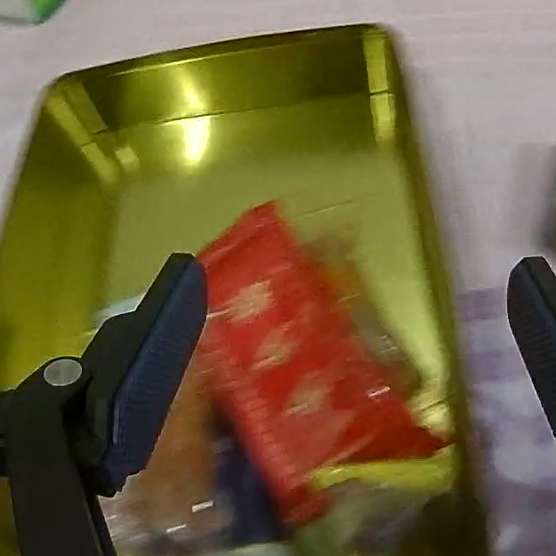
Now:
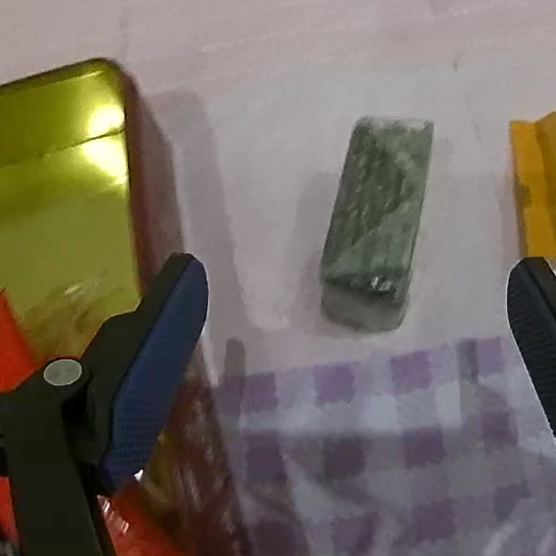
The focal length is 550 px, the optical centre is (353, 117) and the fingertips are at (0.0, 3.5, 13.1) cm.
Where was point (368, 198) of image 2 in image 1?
out of view
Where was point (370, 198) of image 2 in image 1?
out of view
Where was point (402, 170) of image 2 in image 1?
out of view
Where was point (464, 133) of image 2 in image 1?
out of view
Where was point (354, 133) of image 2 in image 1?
out of view
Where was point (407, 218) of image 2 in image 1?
out of view
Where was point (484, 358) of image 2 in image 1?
out of view
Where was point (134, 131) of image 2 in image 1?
[403, 86]
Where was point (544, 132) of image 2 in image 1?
out of view
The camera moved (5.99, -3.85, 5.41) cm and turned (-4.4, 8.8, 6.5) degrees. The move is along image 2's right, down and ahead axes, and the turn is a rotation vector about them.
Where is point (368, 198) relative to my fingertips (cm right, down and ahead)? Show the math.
Same point in image 1: out of view, so can't triangulate
Depth by eye ~ 17.4 cm
Right of the camera = (x - centre x) * depth / focal length = (368 - 353) * 17.4 / 550 = 0.5 cm
Down from the camera = (y - centre y) * depth / focal length = (198 - 117) * 17.4 / 550 = 2.6 cm
From the fingertips = (right, down, depth) - fingertips = (0.5, 2.6, 17.4) - (0.0, 3.5, 13.1) = (0.5, -0.9, 4.3) cm
If I closed now, would that point be between the fingertips? no
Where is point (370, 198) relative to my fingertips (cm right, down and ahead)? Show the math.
Same point in image 1: out of view, so can't triangulate
Depth by eye ~ 17.4 cm
Right of the camera = (x - centre x) * depth / focal length = (370 - 353) * 17.4 / 550 = 0.5 cm
Down from the camera = (y - centre y) * depth / focal length = (198 - 117) * 17.4 / 550 = 2.6 cm
From the fingertips = (right, down, depth) - fingertips = (0.5, 2.6, 17.4) - (0.0, 3.5, 13.1) = (0.5, -0.9, 4.3) cm
If I closed now, would that point be between the fingertips? no
